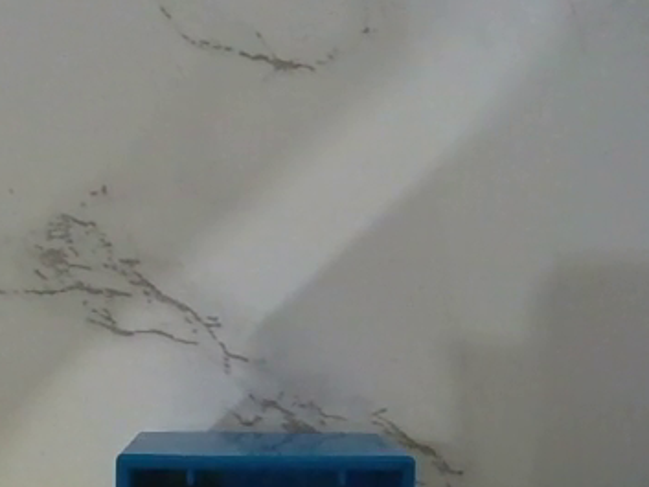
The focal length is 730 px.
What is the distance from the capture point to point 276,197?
0.335 feet

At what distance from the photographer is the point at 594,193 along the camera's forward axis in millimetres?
110

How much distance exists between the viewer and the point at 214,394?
9.7 cm

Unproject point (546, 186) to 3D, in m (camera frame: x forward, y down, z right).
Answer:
(0.109, -0.008, 0.032)

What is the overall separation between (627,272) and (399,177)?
0.036 meters

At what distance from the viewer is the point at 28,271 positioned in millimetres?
95

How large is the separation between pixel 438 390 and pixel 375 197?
0.029m

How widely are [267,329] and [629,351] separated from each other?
2.07 inches

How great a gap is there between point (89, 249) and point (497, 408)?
6.1 cm

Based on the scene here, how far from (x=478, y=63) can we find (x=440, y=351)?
0.139 ft

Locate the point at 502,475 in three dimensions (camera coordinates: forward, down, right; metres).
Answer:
(0.102, 0.033, 0.025)

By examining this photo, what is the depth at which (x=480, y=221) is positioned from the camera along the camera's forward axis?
10.6 centimetres

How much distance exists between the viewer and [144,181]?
0.099 meters

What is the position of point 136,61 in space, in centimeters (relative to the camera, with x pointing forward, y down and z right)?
(10.1, -2.6, -2.6)

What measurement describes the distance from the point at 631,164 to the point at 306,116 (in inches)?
1.91

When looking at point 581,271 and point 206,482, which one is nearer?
point 206,482

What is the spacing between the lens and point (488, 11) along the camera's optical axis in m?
0.111

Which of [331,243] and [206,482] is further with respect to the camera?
[331,243]

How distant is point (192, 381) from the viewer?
3.82 inches

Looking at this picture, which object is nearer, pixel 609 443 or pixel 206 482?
pixel 206 482

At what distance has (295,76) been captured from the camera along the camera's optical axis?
0.344 feet
